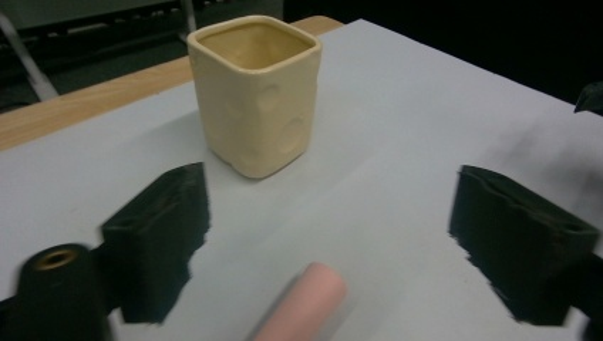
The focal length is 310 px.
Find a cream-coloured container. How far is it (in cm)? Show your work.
Pixel: (253, 54)
Edges: (200, 106), (316, 85)
Span in the image = sqrt((316 - 200)^2 + (106 - 85)^2) = 118 px
Real span ≈ 9.7 cm
Depth = focal length * real span / span in the image = 310 * 9.7 / 118 = 25.5 cm
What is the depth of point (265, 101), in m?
0.217
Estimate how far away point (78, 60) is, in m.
1.549
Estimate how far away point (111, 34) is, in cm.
176.1
